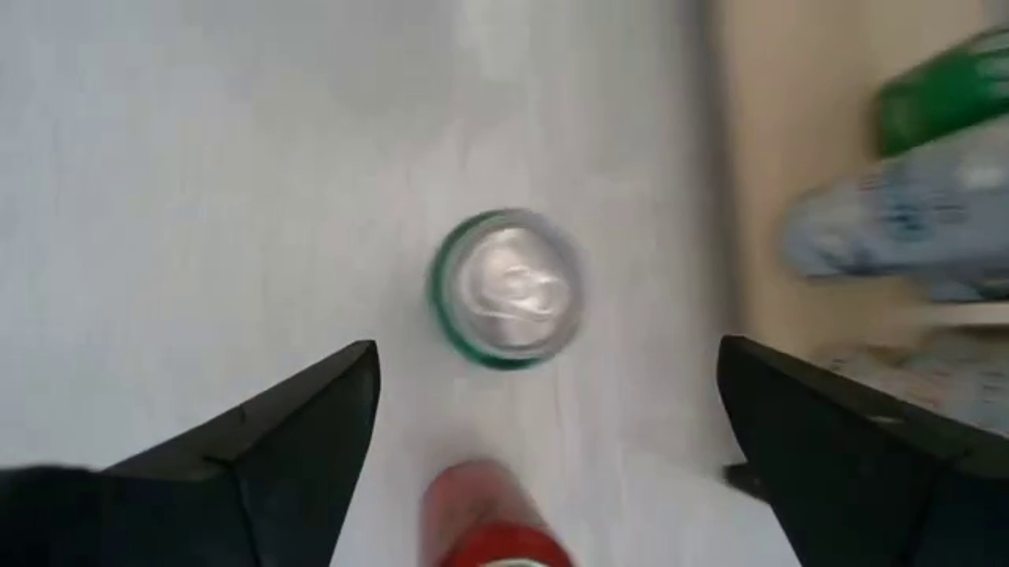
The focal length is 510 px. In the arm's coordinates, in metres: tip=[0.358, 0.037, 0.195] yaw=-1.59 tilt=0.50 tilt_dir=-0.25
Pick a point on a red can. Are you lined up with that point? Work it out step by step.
Red can: at (484, 529)
Spot straight below the gripper: (503, 357)
Gap right in the picture ≈ -0.005 m
Gap up in the picture ≈ -0.067 m
Picture right, in the arm's axes = (cos(yaw), sin(yaw)) = (cos(-1.59), sin(-1.59)) = (-0.019, -1.000)
Picture up, in the arm's axes = (-sin(yaw), cos(yaw)) = (1.000, -0.019)
Move = gap right × picture right + gap up × picture up = -0.005 × (-0.019, -1.000) + (-0.067) × (1.000, -0.019) = (-0.067, 0.006) m
Goal = tip + move = (0.358, 0.037) + (-0.067, 0.006) = (0.291, 0.043) m
Length of the move = √((-0.067)² + 0.006²) = 0.067 m
Lined up (within 0.02 m)? 0.067 ≥ 0.02, so no
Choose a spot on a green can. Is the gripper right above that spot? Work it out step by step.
Green can: at (948, 95)
Spot straight below the gripper: (503, 357)
Gap right in the picture ≈ 0.243 m
Gap up in the picture ≈ 0.138 m
Picture right, in the arm's axes = (cos(yaw), sin(yaw)) = (cos(-1.59), sin(-1.59)) = (-0.019, -1.000)
Picture up, in the arm's axes = (-sin(yaw), cos(yaw)) = (1.000, -0.019)
Move = gap right × picture right + gap up × picture up = 0.243 × (-0.019, -1.000) + 0.138 × (1.000, -0.019) = (0.133, -0.246) m
Goal = tip + move = (0.358, 0.037) + (0.133, -0.246) = (0.491, -0.209) m
Length of the move = √(0.133² + (-0.246)²) = 0.280 m
Lined up (within 0.02 m)? 0.280 ≥ 0.02, so no
